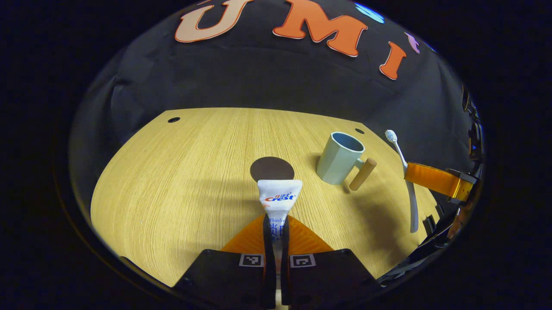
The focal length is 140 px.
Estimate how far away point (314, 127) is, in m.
0.558
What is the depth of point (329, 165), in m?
0.287
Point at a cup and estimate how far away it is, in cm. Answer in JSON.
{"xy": [339, 157], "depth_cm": 26.0}
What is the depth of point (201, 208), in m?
0.203
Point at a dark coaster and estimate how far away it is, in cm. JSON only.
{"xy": [271, 169], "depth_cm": 31.4}
